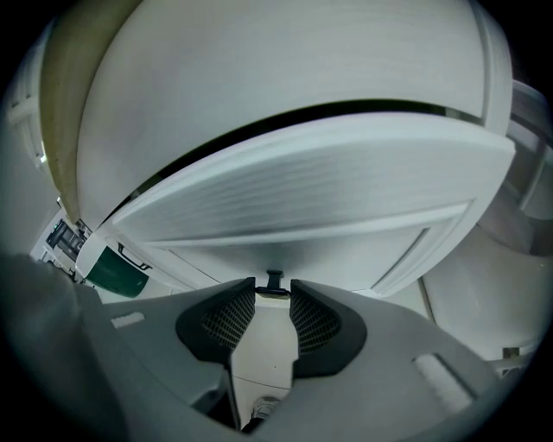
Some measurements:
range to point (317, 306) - 6.8 cm
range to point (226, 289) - 7.8 cm
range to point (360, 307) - 5.5 cm
